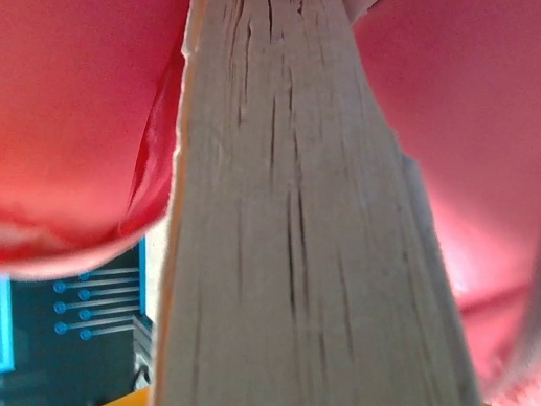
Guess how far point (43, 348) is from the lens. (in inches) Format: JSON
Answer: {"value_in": 27.5}
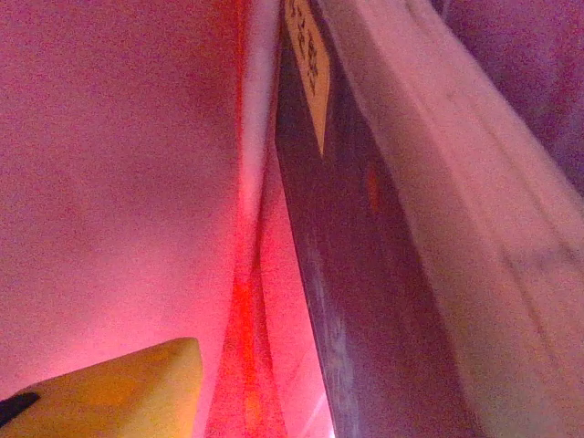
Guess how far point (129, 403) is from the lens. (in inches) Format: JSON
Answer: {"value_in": 2.4}
